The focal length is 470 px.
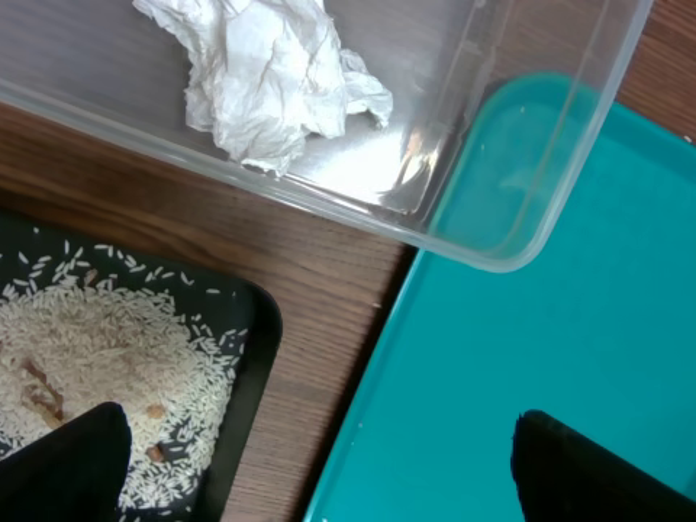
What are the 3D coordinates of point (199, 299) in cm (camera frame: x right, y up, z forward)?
(-8.2, -2.1, 25.5)

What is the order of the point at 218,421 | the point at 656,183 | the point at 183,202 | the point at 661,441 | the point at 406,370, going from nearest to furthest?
1. the point at 183,202
2. the point at 218,421
3. the point at 406,370
4. the point at 656,183
5. the point at 661,441

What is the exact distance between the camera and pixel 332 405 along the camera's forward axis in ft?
0.952

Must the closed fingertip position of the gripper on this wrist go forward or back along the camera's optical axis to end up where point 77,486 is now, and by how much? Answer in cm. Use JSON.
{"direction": "back", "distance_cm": 2.1}

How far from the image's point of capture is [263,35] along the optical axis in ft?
0.669

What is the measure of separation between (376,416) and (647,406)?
0.673ft

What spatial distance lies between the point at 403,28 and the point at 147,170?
15.8 cm

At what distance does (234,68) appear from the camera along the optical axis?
205mm

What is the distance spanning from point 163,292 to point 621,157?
0.958 ft

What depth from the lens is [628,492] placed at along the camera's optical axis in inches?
2.53

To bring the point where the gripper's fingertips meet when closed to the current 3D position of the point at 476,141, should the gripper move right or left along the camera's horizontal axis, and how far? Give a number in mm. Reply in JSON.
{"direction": "right", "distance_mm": 80}

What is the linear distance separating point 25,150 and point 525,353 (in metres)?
0.313

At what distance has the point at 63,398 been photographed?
243mm

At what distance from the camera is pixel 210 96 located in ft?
0.686

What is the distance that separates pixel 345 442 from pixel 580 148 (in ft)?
0.695

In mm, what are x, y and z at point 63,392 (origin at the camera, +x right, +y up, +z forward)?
(-153, -70, 242)

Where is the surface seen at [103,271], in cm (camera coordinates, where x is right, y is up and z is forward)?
(-12.8, -0.6, 23.9)

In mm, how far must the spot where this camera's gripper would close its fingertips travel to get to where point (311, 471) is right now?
224

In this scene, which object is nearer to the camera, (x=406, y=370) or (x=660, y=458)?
(x=406, y=370)

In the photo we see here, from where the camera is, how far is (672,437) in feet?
1.179

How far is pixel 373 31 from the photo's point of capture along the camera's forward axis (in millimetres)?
255

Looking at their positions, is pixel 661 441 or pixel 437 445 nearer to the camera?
pixel 437 445

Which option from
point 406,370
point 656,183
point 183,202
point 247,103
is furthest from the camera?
point 656,183

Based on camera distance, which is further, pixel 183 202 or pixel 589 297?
pixel 589 297

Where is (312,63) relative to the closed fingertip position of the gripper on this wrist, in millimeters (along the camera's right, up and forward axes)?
(-10, 123, 116)

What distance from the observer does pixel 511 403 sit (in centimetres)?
31.9

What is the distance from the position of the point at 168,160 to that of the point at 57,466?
0.632 ft
